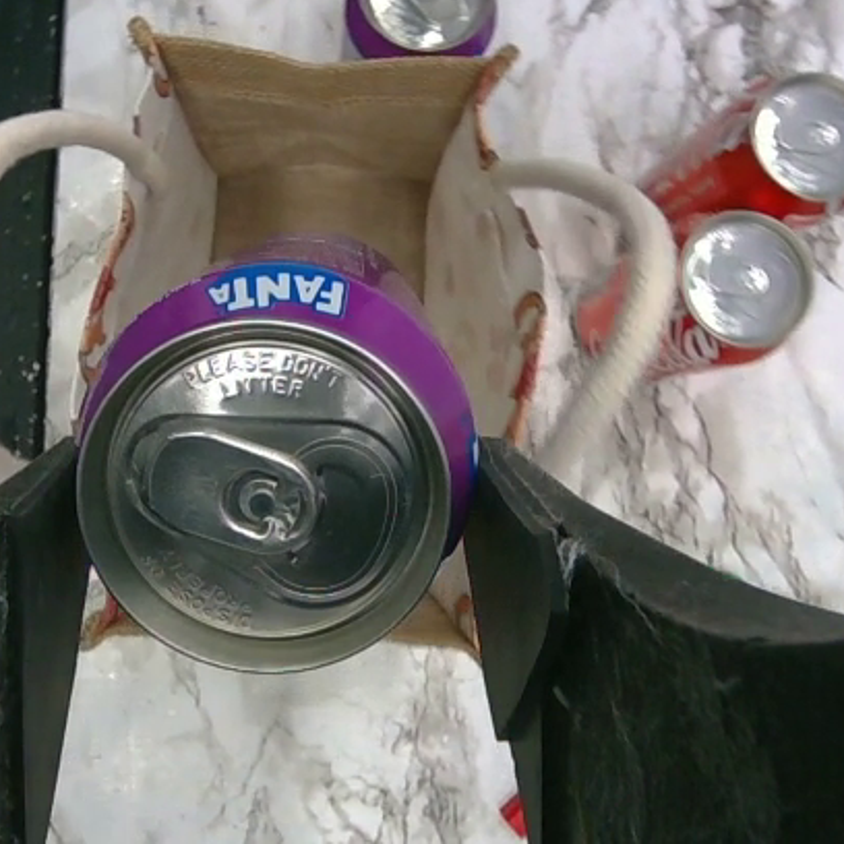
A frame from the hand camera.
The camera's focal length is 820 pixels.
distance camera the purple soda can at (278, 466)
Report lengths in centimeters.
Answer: 11.7 centimeters
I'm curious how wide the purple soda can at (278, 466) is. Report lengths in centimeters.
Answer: 6.2 centimeters
